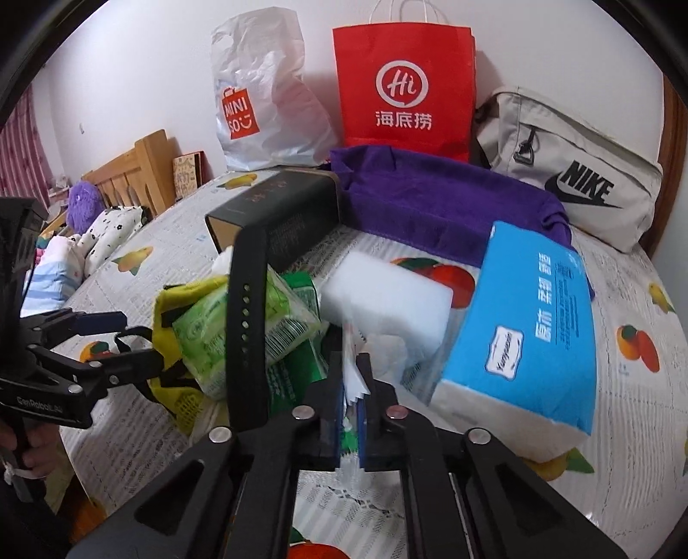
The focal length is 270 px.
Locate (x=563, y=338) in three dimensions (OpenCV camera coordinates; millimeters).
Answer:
(111, 24, 103)

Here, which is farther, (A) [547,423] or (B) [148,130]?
(B) [148,130]

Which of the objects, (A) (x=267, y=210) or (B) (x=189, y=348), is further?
(A) (x=267, y=210)

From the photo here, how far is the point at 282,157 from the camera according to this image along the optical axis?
0.42m

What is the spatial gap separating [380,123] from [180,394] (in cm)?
46.2

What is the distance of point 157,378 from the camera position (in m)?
0.14

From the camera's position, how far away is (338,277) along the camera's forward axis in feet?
0.59

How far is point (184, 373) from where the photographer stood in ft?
0.47

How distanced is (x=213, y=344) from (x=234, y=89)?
0.45 metres

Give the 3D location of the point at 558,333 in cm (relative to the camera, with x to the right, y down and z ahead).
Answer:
(10.8, 2.1, 10.5)

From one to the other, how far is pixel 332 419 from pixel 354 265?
12.7cm

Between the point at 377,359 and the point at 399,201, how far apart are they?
242 millimetres

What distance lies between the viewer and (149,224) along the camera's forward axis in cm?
36.4

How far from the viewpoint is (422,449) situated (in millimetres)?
61

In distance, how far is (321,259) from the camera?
253 mm

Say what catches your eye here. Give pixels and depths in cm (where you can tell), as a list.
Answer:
- Nike bag [572, 172]
- purple towel [439, 202]: 31.8 cm
- white sponge block [383, 296]: 16.8 cm
- black belt [247, 318]: 12.2 cm
- wooden headboard [133, 176]
- blue tissue pack [533, 327]: 11.0 cm

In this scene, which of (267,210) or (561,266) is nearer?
(561,266)

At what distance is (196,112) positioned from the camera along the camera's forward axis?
59.0 centimetres
